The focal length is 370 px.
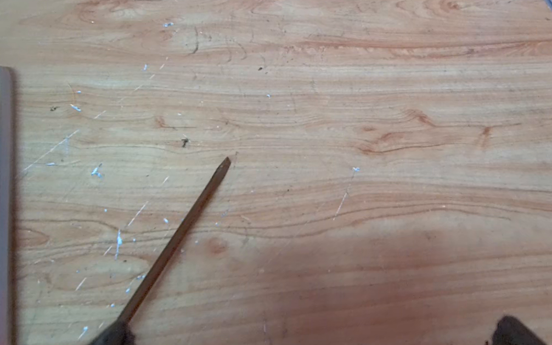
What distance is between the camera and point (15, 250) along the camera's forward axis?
0.19m

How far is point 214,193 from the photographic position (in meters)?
0.20

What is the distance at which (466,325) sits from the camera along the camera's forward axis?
16.5 centimetres

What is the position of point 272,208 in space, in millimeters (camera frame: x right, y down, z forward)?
(-1, 17, 197)

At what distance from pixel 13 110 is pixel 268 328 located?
0.637ft

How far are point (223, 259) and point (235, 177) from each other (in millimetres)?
43

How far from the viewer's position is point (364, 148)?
0.702ft

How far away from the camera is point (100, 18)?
0.28 m

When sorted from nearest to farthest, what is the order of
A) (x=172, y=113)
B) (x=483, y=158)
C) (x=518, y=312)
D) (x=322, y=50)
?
1. (x=518, y=312)
2. (x=483, y=158)
3. (x=172, y=113)
4. (x=322, y=50)

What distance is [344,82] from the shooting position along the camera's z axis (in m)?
0.24

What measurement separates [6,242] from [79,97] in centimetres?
8.9

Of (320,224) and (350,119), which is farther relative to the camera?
(350,119)

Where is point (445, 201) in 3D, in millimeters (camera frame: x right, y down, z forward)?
(93, 14, 195)

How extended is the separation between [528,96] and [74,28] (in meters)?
0.32

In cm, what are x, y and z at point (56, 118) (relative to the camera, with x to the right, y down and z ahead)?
(-12.9, -3.2, 23.3)

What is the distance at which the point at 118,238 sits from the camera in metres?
0.19

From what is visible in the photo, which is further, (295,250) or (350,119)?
(350,119)

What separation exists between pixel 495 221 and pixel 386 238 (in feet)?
0.20

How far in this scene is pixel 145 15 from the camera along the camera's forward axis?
0.925 ft

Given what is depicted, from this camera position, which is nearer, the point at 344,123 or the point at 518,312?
the point at 518,312

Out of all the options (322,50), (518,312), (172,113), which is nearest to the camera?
(518,312)

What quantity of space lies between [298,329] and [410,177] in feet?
0.31

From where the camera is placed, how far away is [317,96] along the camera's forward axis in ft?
0.77
